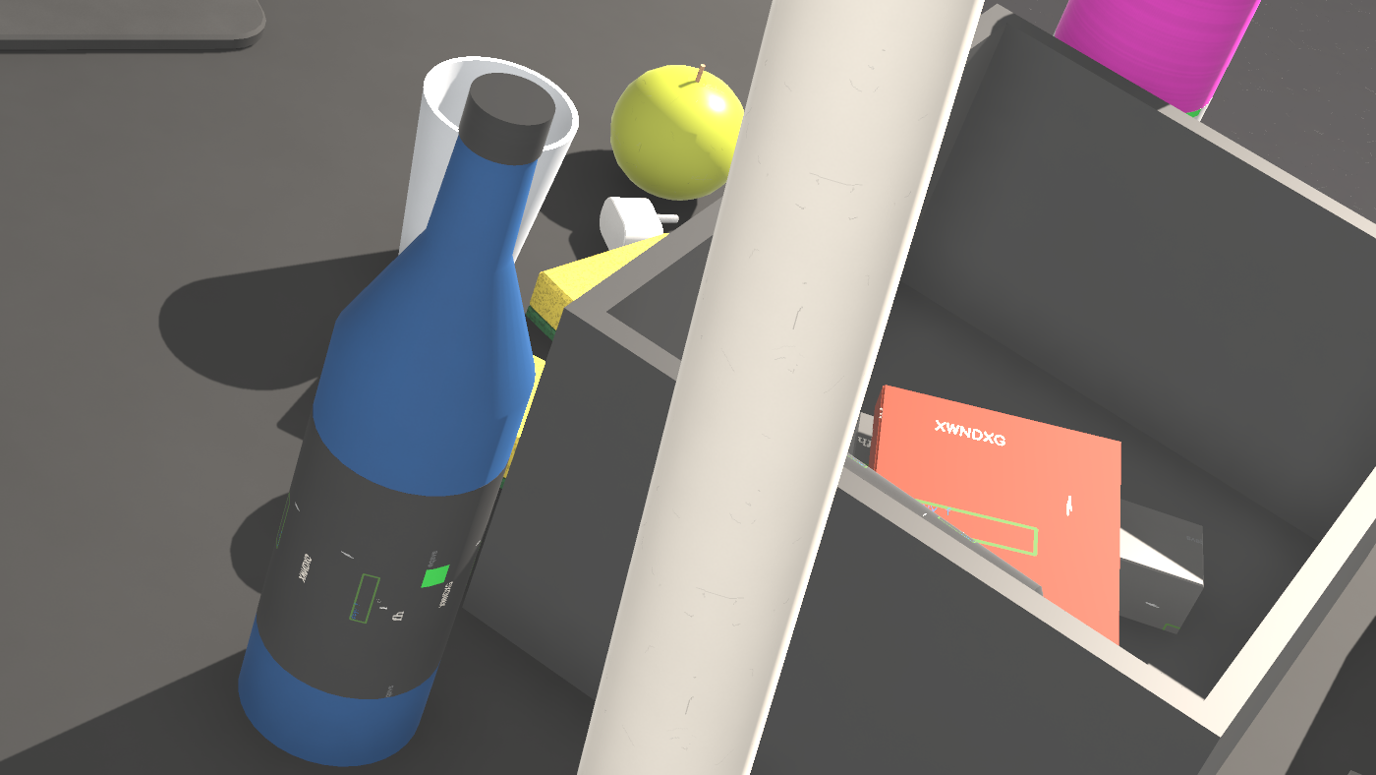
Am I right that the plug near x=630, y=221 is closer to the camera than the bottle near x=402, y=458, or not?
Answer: No
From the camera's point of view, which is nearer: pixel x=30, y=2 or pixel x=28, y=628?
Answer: Pixel x=28, y=628
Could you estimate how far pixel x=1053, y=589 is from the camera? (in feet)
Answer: 3.8 ft
